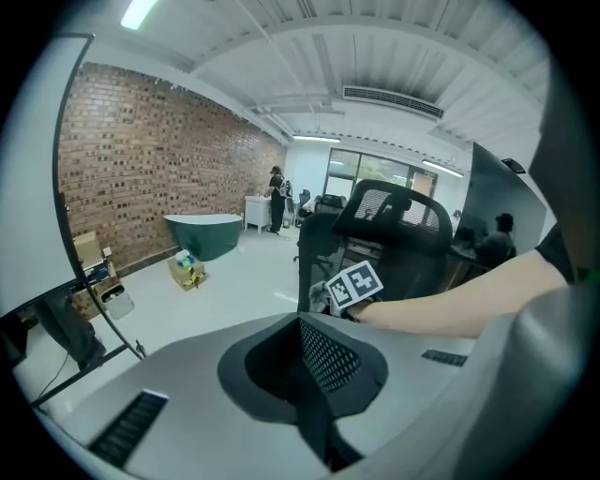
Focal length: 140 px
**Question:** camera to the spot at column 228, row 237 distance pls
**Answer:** 208.2 centimeters

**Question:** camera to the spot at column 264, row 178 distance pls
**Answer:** 363.2 centimeters

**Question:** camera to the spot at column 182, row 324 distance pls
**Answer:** 88.8 centimeters

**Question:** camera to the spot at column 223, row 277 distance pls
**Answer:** 162.8 centimeters

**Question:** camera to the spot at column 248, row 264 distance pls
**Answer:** 199.3 centimeters

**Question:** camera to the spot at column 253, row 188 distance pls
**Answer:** 332.4 centimeters

